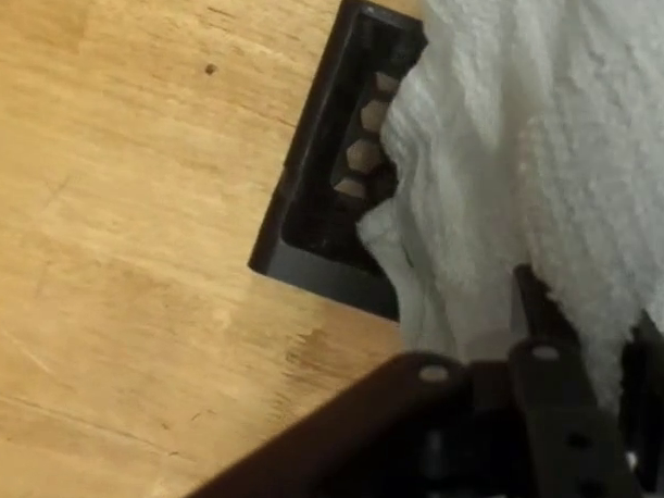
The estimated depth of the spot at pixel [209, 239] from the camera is 35.4 cm.
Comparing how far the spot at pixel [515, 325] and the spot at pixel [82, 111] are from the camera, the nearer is the spot at pixel [515, 325].
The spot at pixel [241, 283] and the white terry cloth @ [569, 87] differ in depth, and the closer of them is the white terry cloth @ [569, 87].
